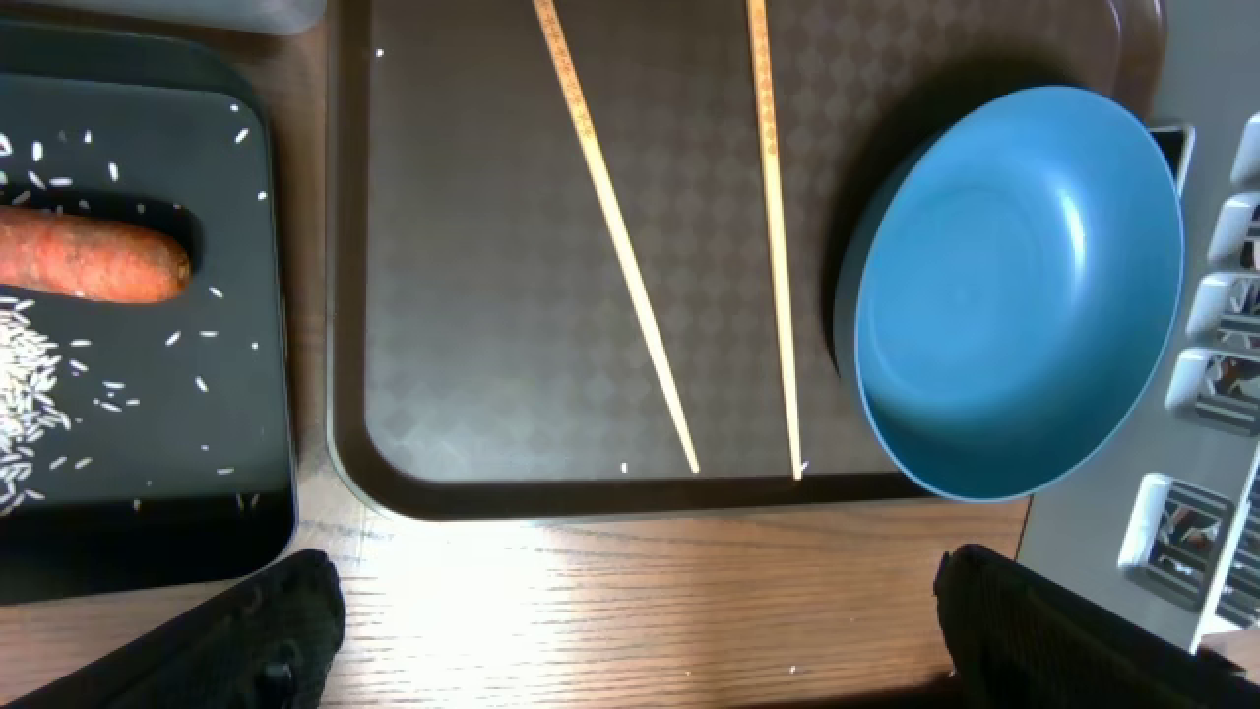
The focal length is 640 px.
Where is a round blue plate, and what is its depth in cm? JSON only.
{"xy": [1020, 286], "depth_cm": 35.9}
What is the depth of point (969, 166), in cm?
32.4
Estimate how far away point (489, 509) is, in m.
0.294
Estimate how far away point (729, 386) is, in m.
0.320
